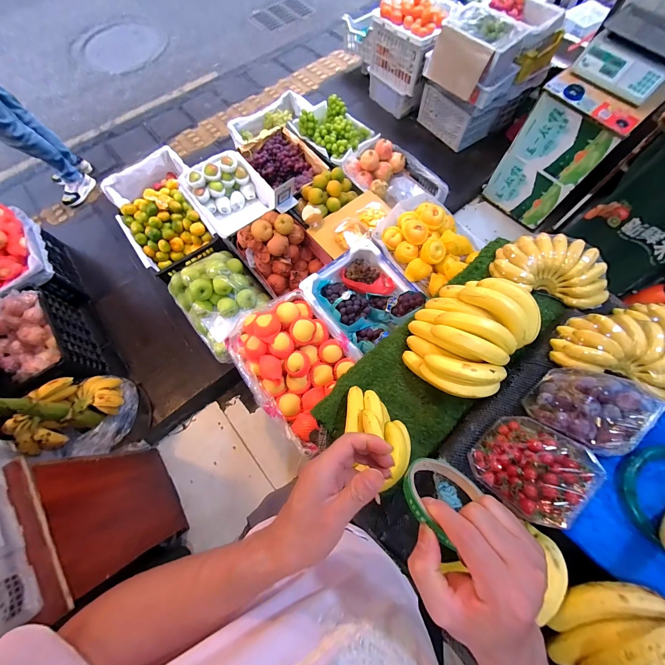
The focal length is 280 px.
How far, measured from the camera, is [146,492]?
45.07 inches

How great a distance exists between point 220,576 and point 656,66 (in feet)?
7.107

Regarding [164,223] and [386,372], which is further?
[164,223]

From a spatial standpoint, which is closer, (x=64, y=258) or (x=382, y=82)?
(x=64, y=258)

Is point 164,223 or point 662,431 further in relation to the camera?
point 164,223

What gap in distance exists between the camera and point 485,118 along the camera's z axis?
1871mm

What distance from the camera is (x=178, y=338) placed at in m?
1.516

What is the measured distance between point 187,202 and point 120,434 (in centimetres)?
117.4

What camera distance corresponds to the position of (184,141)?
2013 mm

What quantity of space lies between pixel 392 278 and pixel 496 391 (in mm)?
713

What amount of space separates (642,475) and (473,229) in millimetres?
1710

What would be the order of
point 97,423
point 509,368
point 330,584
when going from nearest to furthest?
point 330,584 < point 509,368 < point 97,423

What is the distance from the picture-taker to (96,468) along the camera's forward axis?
3.307 ft

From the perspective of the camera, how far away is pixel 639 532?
1.348ft

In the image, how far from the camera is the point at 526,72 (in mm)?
1736

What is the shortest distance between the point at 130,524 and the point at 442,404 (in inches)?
45.60

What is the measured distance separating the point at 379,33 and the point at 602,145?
4.961 feet

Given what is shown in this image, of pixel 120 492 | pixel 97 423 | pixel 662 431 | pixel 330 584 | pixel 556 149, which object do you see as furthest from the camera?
pixel 556 149

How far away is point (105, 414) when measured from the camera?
1297mm

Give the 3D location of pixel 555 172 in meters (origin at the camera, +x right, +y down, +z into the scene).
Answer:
(1.187, -0.853, 1.510)

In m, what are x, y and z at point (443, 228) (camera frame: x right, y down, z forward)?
(0.461, -0.434, 1.180)

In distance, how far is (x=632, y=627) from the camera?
37.9 cm

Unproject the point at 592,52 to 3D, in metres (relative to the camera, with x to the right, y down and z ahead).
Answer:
(1.145, -1.231, 1.248)
